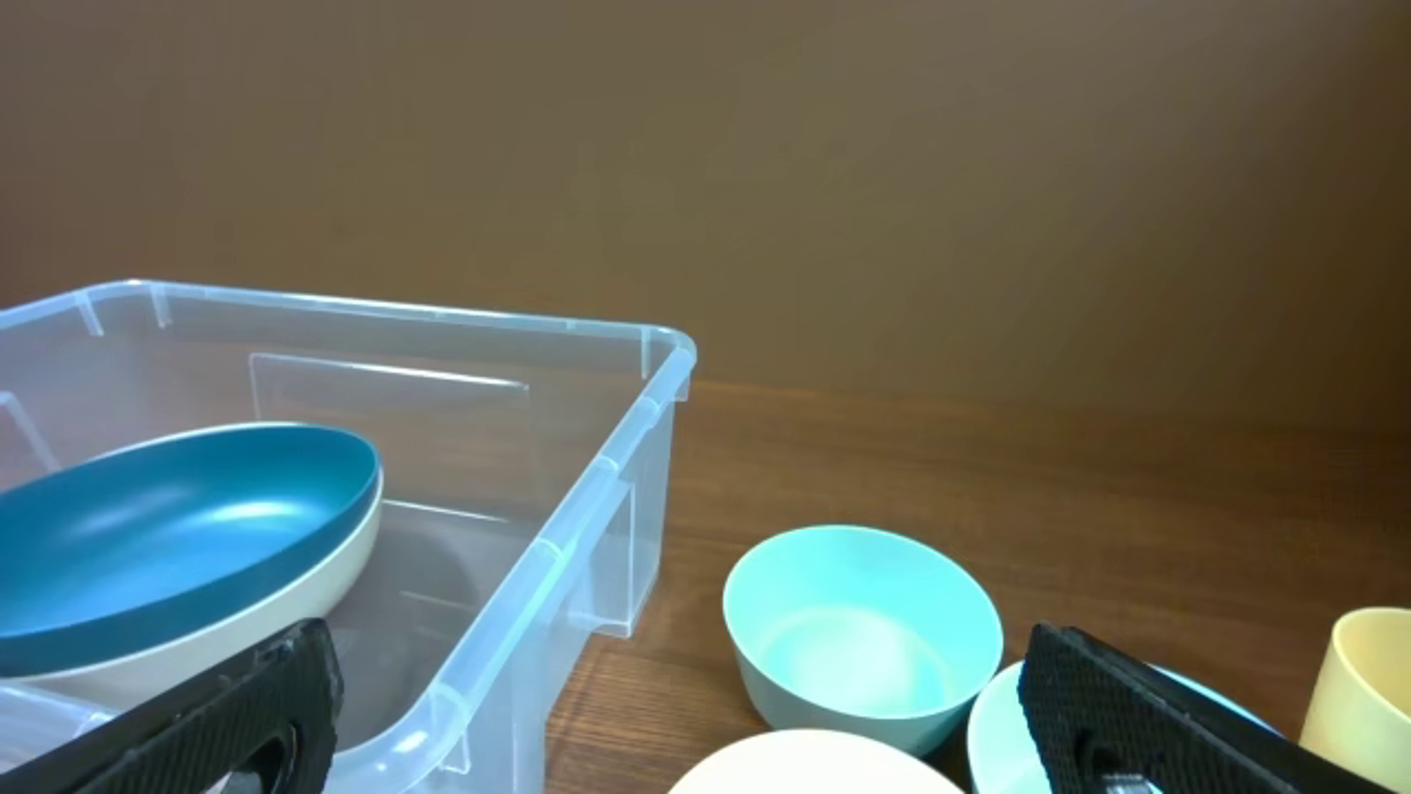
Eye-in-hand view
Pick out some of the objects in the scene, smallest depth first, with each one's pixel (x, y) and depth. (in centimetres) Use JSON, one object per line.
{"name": "white plate", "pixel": [126, 682], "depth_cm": 26.2}
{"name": "light blue plate", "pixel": [1002, 750], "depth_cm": 27.3}
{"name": "light blue plate", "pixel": [876, 634], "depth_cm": 35.6}
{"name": "blue oval bowl", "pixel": [124, 552], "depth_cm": 37.1}
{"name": "clear plastic storage bin", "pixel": [528, 459], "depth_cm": 41.8}

